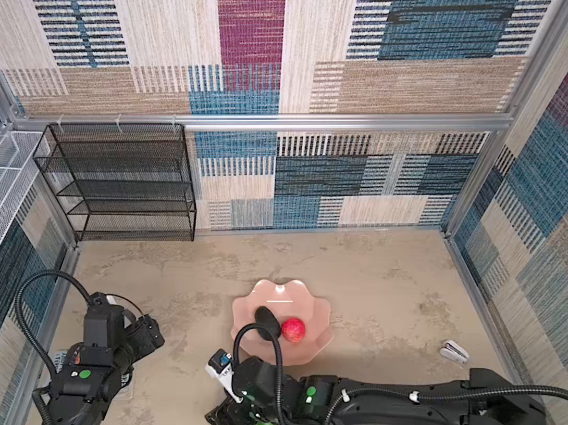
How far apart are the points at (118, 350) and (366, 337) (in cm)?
61.6
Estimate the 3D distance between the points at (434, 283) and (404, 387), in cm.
68.2
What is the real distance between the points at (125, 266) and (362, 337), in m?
0.693
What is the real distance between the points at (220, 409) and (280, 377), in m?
0.152
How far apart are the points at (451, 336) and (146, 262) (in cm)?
85.1
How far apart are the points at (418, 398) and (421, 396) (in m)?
0.004
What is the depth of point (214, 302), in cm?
106.5
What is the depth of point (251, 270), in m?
1.139
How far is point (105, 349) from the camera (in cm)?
60.2
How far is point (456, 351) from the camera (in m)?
0.947
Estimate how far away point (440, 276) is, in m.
1.132
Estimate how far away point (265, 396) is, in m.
0.612
